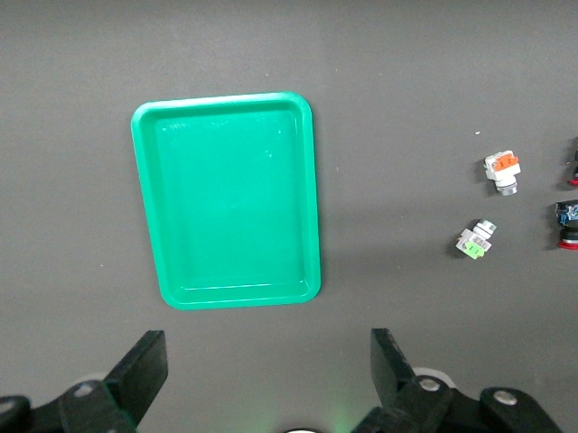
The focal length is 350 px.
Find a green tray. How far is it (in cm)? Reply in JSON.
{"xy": [226, 162], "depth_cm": 54.5}
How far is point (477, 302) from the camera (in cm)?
61.0
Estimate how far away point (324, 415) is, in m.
0.67
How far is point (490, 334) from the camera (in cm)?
62.5
